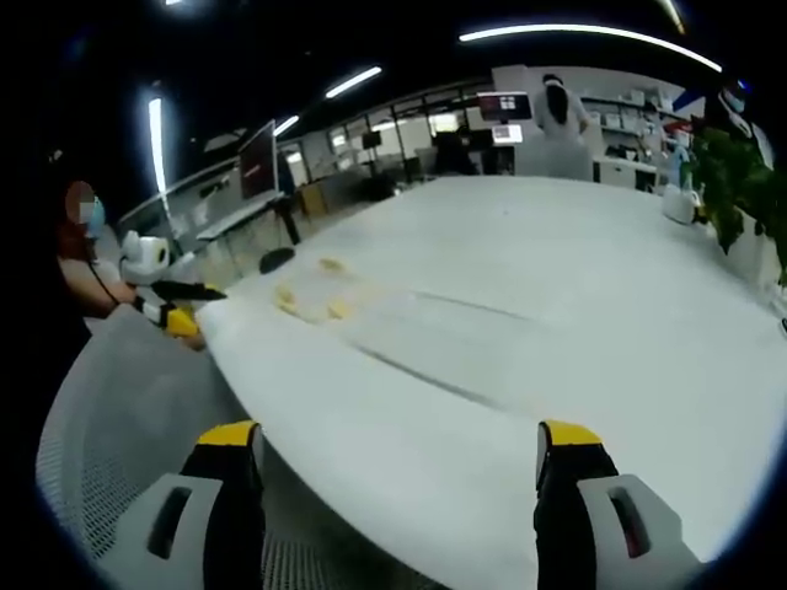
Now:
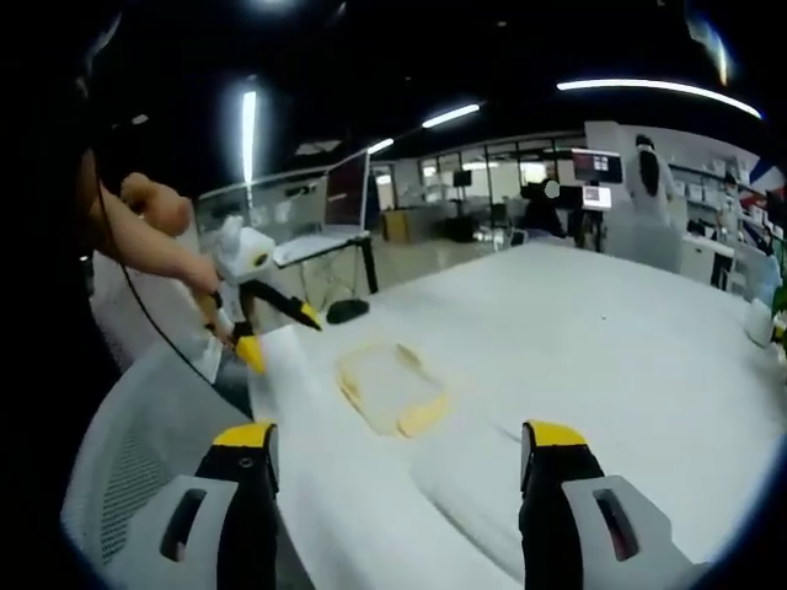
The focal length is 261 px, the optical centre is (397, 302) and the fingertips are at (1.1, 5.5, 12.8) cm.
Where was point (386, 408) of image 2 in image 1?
[319, 305]
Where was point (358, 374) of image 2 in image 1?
[292, 289]
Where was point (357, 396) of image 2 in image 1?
[292, 303]
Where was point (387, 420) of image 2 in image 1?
[321, 311]
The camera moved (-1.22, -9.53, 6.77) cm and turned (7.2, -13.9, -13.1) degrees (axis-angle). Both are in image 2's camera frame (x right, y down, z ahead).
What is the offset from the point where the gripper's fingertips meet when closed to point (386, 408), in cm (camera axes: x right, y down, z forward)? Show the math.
Same point in image 1: (319, 305)
Lens distortion: too large to triangulate
Depth by eye ≈ 30.3 cm
Right of the camera ≈ -1.3 cm
Down from the camera ≈ 13.2 cm
From the fingertips = (right, down, depth) − fingertips = (-1.3, 13.2, 30.3) − (1.1, 5.5, 12.8) = (-2.4, 7.7, 17.5) cm
Between the fingers? no
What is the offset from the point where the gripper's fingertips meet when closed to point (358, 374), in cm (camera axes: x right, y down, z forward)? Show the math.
Same point in image 1: (292, 289)
Lens distortion: small
Corrected for the turn = (292, 289) rotated by (-7.2, 13.9, 13.1) degrees = (362, 306)
Parallax in y = 306 − 374 = -68 px
Pixels from centre = 306 − 302 = 4 px
Depth = (focal length × move down − pixels from centre × move ahead) ÷ parallax = (261 × (-9.53) − 4 × 6.77) ÷ (-68) = (-2487.33 − 27.08) ÷ (-68) = -2514.41 ÷ (-68) = 37.0 cm
Right of the camera ≈ -5.8 cm
Down from the camera ≈ 10.6 cm
From the fingertips = (right, down, depth) − fingertips = (-5.8, 10.6, 37.0) − (1.1, 5.5, 12.8) = (-6.9, 5.1, 24.2) cm
Between the fingers? no
